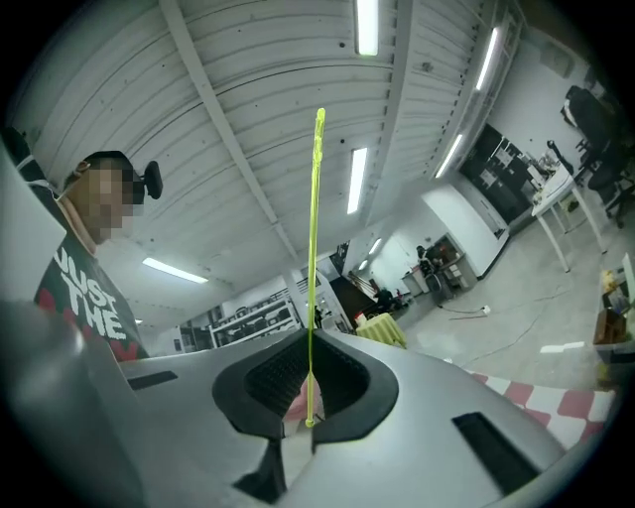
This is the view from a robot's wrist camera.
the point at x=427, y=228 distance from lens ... 340.9 cm
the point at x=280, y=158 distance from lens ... 165.3 cm
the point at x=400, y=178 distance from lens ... 306.0 cm
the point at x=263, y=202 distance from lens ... 190.7 cm
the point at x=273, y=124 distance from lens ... 127.0 cm
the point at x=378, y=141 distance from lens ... 197.9 cm
